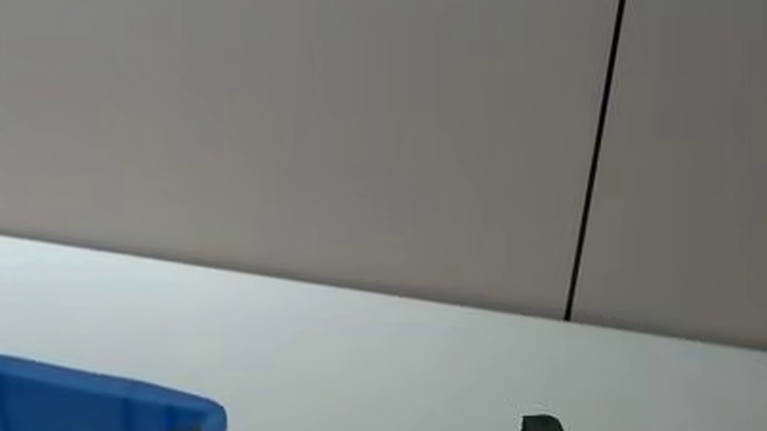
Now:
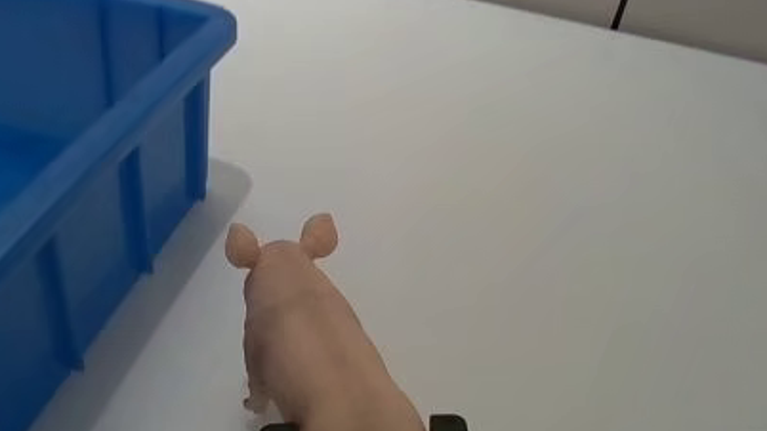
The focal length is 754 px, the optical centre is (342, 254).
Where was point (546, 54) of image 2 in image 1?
[503, 355]
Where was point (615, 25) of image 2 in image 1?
[567, 316]
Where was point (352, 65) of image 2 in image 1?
[337, 386]
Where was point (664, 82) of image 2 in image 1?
[606, 374]
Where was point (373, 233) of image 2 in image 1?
out of view
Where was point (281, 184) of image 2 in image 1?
out of view
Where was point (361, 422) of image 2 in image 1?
out of view
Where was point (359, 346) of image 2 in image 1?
out of view
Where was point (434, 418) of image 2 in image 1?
out of view
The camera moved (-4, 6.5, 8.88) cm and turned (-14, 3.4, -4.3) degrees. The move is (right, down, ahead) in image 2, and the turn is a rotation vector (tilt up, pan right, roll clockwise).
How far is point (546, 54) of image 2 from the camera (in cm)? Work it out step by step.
Same point in image 1: (503, 355)
Lens distortion: small
Corrected for the turn = (503, 355) rotated by (14, -3.4, 4.3) degrees = (455, 180)
Shift in y = 180 - 54 = 126 px
Pixels from centre = 180 - 254 = -74 px
Depth = (focal length * move down - pixels from centre * move ahead) / shift = (754 * 6.5 - (-74) * 8.88) / 126 = (4901 - (-657.12)) / 126 = 5558.12 / 126 = 44.1 cm
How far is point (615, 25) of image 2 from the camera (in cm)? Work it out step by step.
Same point in image 1: (567, 316)
Lens distortion: small
Corrected for the turn = (567, 316) rotated by (14, -3.4, 4.3) degrees = (522, 146)
Shift in y = 146 - 25 = 121 px
Pixels from centre = 146 - 254 = -108 px
Depth = (focal length * move down - pixels from centre * move ahead) / shift = (754 * 6.5 - (-108) * 8.88) / 121 = (4901 - (-959.04)) / 121 = 5860.04 / 121 = 48.4 cm
